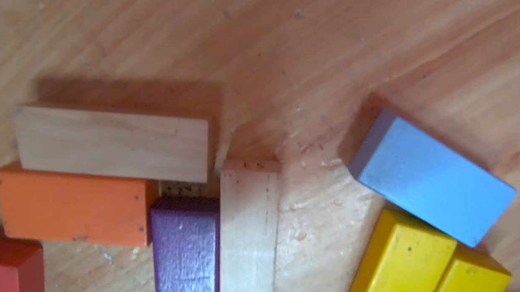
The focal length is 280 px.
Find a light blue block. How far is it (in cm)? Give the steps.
Location: (403, 164)
Edges: (364, 140), (495, 222)
Apparent size = √((495 - 364)² + (222 - 140)²) = 155 px
Physical size ≈ 6.4 cm
Distance = focal length × physical size / apparent size = 280 × 6.4 / 155 = 11.6 cm
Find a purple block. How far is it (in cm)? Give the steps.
Location: (184, 218)
Edges: (154, 264), (219, 264)
Apparent size = 219 - 154 = 65 px
Physical size ≈ 2.9 cm
Distance = focal length × physical size / apparent size = 280 × 2.9 / 65 = 12.5 cm
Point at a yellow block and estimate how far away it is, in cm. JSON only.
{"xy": [406, 258], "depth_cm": 12.4}
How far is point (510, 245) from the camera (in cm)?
13.9
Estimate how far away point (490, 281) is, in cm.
12.7
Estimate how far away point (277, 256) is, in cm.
14.1
